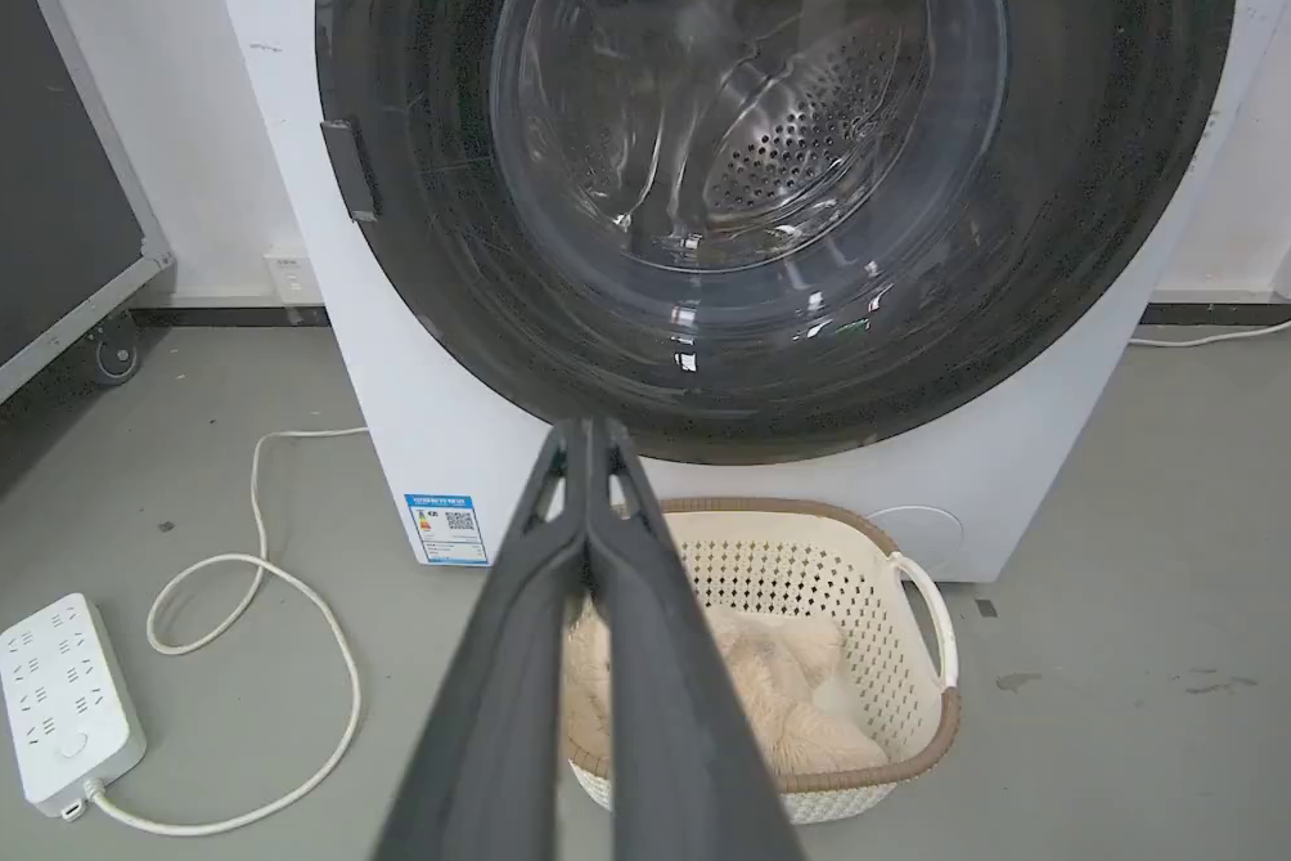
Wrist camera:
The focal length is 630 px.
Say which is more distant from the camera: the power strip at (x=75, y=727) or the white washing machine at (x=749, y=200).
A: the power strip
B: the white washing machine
A
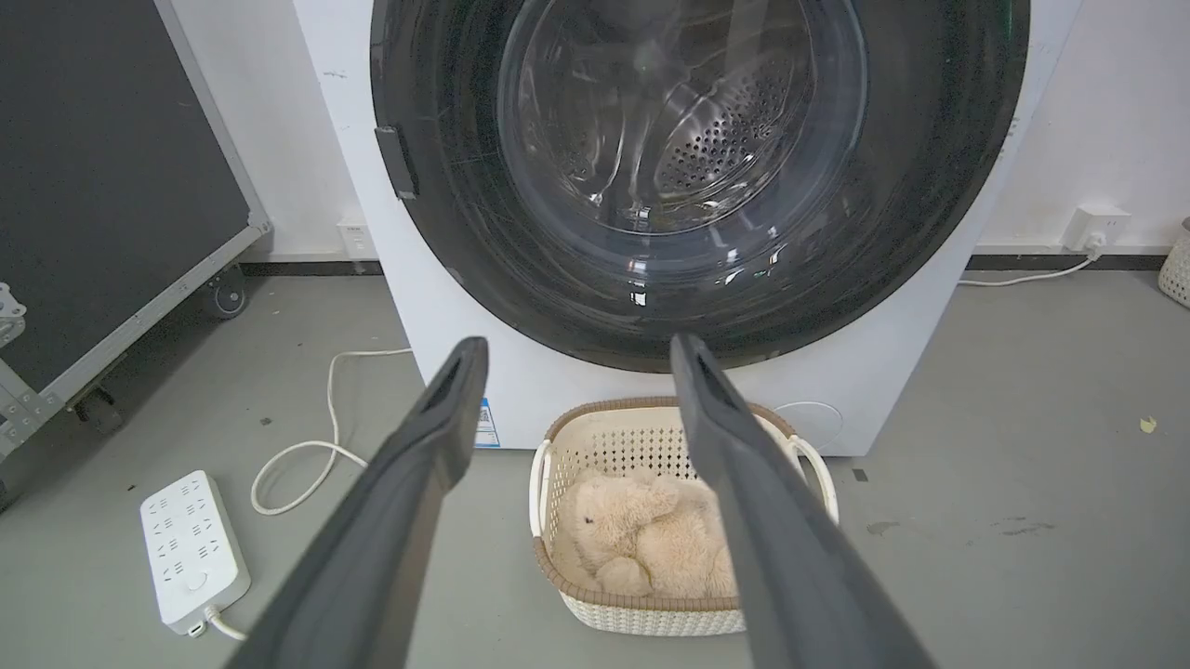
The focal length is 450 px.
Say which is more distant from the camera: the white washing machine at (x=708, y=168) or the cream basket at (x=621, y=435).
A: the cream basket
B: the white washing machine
A
